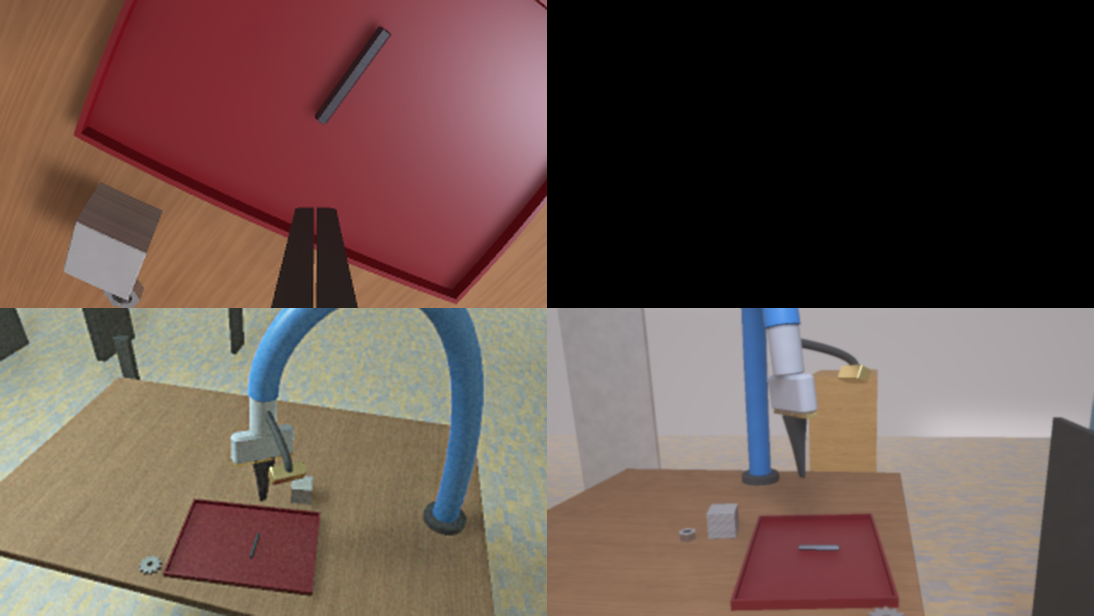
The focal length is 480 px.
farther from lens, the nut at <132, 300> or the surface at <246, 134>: The nut at <132, 300>
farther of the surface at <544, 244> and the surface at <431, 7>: The surface at <544, 244>
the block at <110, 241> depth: 11 inches
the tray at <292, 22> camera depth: 10 inches
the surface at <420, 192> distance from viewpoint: 12 inches
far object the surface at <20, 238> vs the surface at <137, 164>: The surface at <20, 238>
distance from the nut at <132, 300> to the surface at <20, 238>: 4 inches
